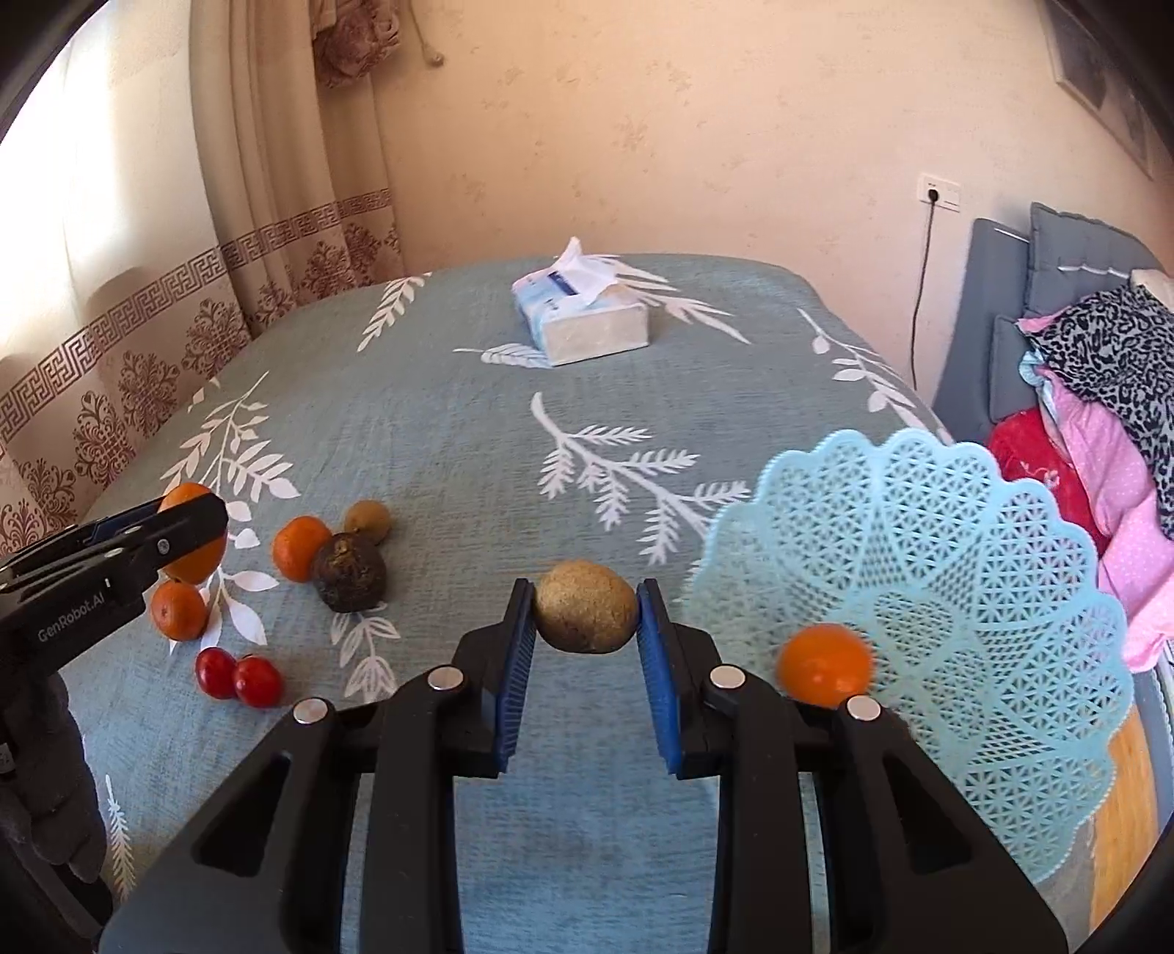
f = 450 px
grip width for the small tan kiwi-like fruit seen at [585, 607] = 2.6 cm
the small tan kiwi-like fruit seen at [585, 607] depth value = 10.6 cm
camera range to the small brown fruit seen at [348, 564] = 19.8 cm
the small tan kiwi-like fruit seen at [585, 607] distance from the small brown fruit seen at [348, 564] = 14.7 cm
